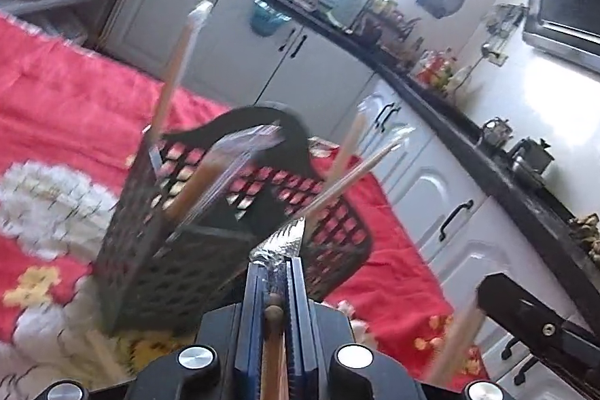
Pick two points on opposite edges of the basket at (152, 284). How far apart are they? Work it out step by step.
True span ≈ 19.0 cm
Edges: (101, 317), (280, 108)
Span in pixels = √((280 - 101)² + (317 - 108)²) = 275 px
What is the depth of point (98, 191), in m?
0.352
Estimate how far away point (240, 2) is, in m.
1.825
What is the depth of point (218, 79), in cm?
200.9
